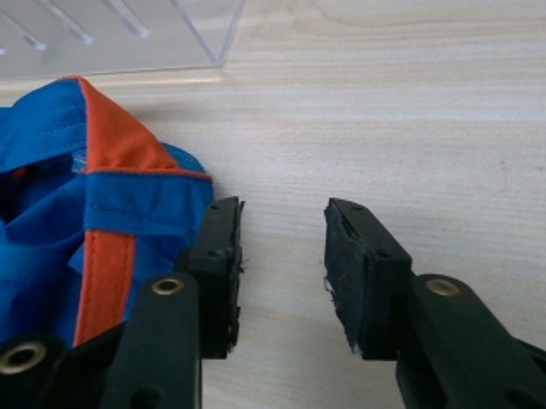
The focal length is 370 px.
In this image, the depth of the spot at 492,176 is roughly 5.1 inches.
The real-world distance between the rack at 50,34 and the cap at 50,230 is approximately 4.5 inches.
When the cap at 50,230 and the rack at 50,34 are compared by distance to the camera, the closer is the cap.
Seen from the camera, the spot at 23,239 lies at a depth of 5.6 inches.
